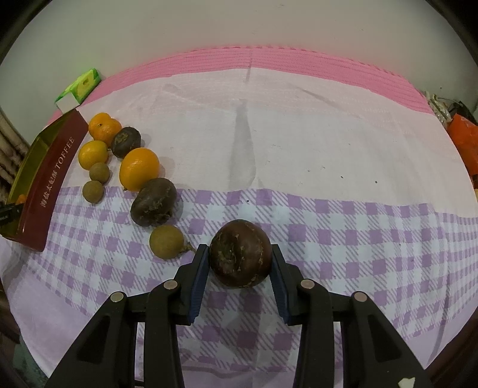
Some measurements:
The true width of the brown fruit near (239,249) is 3.7cm.
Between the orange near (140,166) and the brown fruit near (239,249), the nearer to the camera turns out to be the brown fruit.
